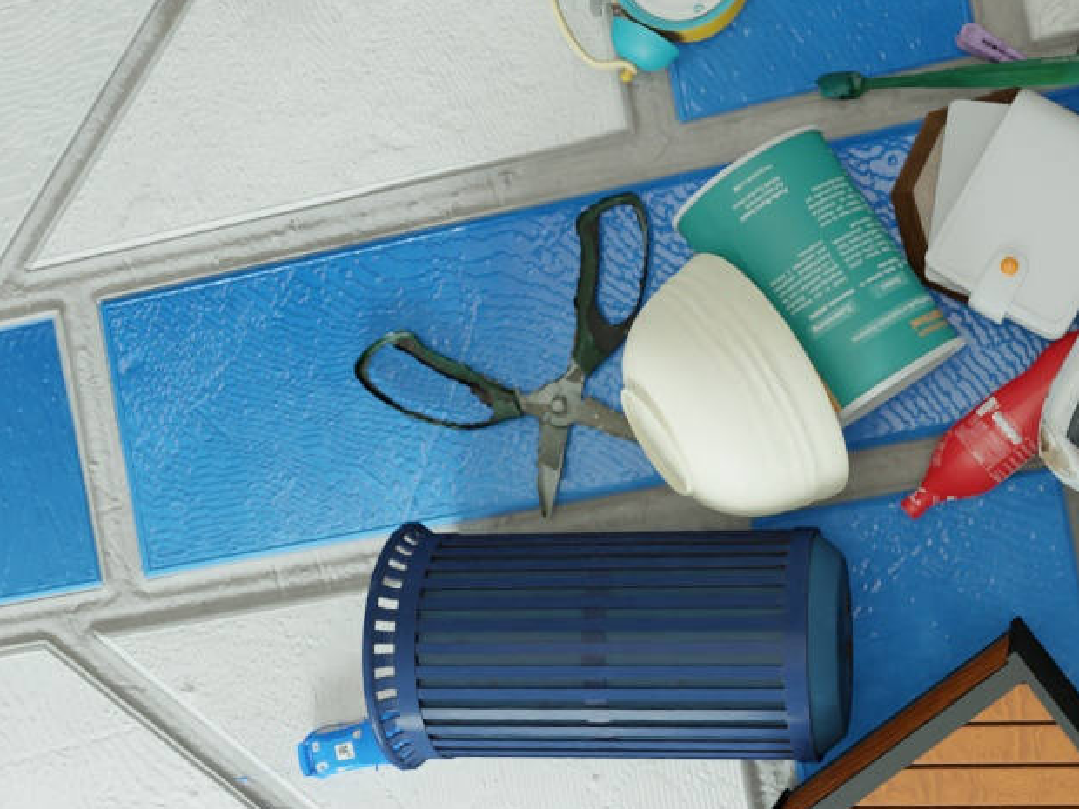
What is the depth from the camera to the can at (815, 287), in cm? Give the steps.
Edges: (736, 161), (895, 395)
Physical size across the line of sight ≈ 15.6 cm
Apparent size = √((895 − 736)² + (395 − 161)²) = 283 px
Focal length ≈ 1600 px
Distance = focal length × physical size ÷ apparent size = 1600 × 15.6 ÷ 283 = 88.2 cm
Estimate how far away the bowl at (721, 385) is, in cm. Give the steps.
Edges: (682, 266), (829, 499)
Physical size across the line of sight ≈ 14.9 cm
Apparent size = √((829 − 682)² + (499 − 266)²) = 275 px
Distance = focal length × physical size ÷ apparent size = 1600 × 14.9 ÷ 275 = 86.7 cm
